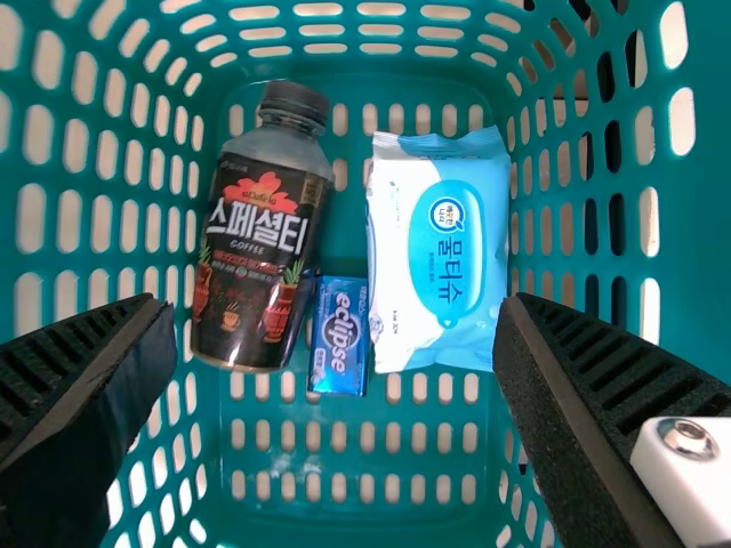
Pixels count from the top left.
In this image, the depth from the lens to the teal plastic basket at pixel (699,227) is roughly 14.1 centimeters.
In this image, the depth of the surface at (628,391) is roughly 7.9 centimeters.
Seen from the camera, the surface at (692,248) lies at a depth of 14.4 centimeters.
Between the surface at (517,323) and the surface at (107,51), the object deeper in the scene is the surface at (107,51).
